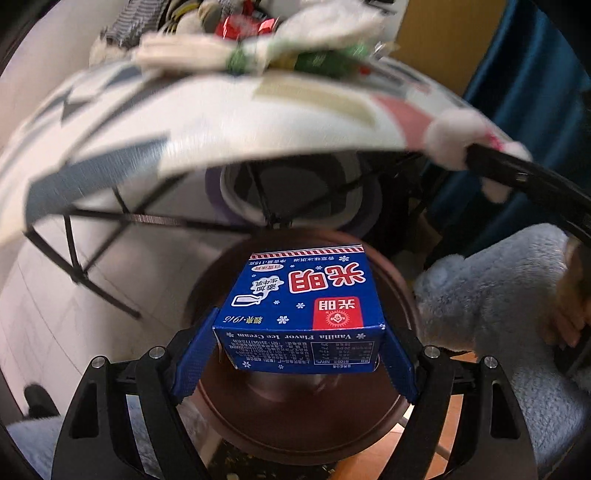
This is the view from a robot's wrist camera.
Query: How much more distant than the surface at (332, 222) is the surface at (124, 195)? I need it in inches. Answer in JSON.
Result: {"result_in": 7.8}
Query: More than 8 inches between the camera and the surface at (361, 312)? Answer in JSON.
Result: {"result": false}
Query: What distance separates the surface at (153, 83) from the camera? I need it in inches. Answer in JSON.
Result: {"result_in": 5.5}
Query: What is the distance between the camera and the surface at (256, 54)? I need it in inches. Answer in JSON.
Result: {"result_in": 5.1}
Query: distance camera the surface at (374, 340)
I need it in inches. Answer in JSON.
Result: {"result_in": 3.6}
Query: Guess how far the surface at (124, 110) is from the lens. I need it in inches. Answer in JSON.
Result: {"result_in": 4.3}
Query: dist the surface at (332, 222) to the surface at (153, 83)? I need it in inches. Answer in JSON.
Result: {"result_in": 15.3}
